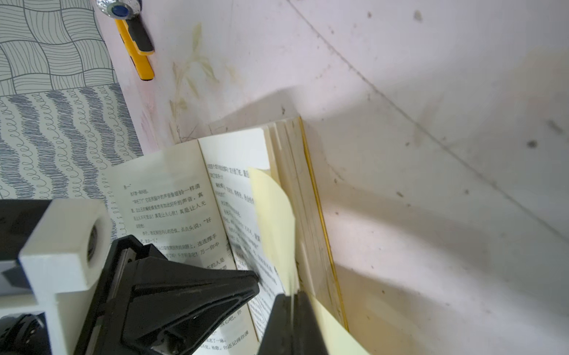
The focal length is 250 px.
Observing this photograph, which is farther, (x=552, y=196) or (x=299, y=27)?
(x=299, y=27)

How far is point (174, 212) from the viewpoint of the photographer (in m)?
0.22

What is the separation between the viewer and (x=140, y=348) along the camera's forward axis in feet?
0.50

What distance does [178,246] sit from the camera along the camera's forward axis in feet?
0.75

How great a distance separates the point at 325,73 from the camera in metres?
0.10

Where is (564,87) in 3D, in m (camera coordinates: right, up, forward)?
(0.063, 0.019, 0.053)

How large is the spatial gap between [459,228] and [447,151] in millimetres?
25

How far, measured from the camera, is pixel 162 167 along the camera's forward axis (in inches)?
8.25

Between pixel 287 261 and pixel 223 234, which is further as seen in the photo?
pixel 223 234

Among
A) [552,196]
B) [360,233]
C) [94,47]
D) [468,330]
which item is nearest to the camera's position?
[552,196]

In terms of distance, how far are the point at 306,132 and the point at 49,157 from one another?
66.9 centimetres

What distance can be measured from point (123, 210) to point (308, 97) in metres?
0.21

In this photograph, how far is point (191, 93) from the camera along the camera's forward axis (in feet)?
0.75

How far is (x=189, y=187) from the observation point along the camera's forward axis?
21.7cm

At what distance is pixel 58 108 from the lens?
0.54 m

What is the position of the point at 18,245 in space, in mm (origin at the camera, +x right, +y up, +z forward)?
(-108, -26, 103)

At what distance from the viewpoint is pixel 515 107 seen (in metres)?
0.06

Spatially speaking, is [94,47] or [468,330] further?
[94,47]

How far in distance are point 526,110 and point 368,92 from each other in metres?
0.04

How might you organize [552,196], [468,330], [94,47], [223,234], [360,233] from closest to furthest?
[552,196] < [468,330] < [360,233] < [223,234] < [94,47]

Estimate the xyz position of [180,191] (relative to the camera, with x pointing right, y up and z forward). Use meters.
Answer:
(-0.090, -0.011, 0.215)

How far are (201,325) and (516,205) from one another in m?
0.20

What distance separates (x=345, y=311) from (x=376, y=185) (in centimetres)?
8.5
